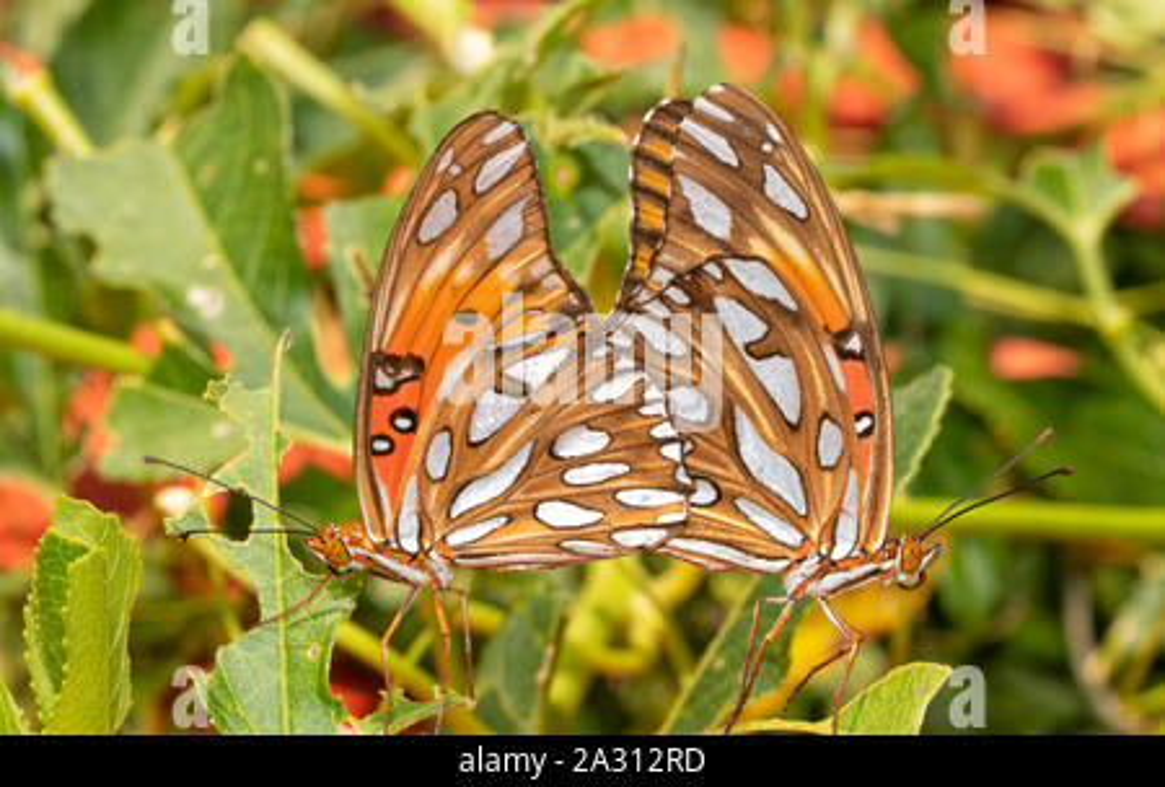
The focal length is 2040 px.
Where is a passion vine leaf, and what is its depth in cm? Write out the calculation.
Position in the image: (280, 581)
Endpoints: (280, 343), (286, 731)
Size in pixels = √((286 − 280)² + (731 − 343)²) = 388 px
Actual size ≈ 3.1 cm
Depth = focal length × actual size / size in pixels = 2040 × 3.1 / 388 = 16.3 cm
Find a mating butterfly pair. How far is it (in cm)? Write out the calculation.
Position in the image: (620, 387)
Endpoints: (361, 387), (884, 366)
Size in pixels = √((884 − 361)² + (387 − 366)²) = 523 px
Actual size ≈ 4.0 cm
Depth = focal length × actual size / size in pixels = 2040 × 4.0 / 523 = 15.6 cm
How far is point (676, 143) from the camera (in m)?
0.156
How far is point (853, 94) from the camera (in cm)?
29.3
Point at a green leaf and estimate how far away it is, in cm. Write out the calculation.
Position in the image: (210, 236)
Endpoints: (143, 141), (340, 443)
Size in pixels = √((340 − 143)² + (443 − 141)²) = 361 px
Actual size ≈ 3.7 cm
Depth = focal length × actual size / size in pixels = 2040 × 3.7 / 361 = 20.9 cm
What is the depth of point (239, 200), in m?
0.207
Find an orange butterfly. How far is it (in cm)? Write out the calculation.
Position in the image: (765, 361)
Endpoints: (702, 97), (837, 702)
Size in pixels = √((837 − 702)² + (702 − 97)²) = 620 px
Actual size ≈ 4.8 cm
Depth = focal length × actual size / size in pixels = 2040 × 4.8 / 620 = 15.8 cm
